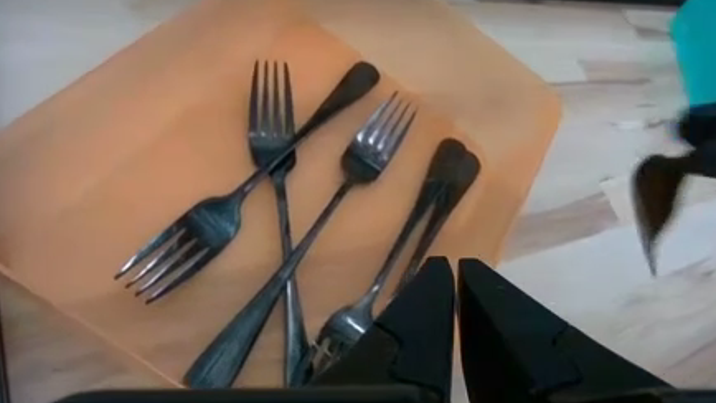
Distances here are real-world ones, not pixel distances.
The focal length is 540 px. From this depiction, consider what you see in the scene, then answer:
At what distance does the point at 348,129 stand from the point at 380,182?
4.0 cm

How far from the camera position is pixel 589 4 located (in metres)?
0.51

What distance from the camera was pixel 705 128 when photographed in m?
0.15

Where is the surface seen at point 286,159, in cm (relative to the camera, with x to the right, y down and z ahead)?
(-4.0, -2.4, 30.9)

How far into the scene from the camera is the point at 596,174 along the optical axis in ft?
1.31

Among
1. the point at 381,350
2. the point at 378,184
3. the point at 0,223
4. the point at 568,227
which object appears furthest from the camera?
the point at 568,227

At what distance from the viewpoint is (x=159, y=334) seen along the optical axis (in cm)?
24.8

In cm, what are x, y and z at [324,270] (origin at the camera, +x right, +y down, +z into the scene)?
(-1.7, 3.7, 29.0)

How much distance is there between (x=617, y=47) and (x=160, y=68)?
426mm

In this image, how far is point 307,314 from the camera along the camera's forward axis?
0.907ft

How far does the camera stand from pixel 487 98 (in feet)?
1.12

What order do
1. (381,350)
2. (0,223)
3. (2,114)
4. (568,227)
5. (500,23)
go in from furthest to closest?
(500,23), (568,227), (2,114), (0,223), (381,350)

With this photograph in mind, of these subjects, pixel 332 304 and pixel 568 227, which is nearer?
pixel 332 304

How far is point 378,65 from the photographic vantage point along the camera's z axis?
0.36 m

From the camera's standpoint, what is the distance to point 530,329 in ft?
0.23

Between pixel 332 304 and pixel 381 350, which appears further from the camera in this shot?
pixel 332 304

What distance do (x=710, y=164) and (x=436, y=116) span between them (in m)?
0.23

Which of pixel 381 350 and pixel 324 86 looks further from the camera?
pixel 324 86

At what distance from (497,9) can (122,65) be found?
1.068ft

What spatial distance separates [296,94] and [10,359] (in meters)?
0.20

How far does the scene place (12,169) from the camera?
217mm

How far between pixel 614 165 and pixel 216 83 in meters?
0.31

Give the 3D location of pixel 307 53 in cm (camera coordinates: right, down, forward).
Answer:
(-3.2, -9.7, 35.2)
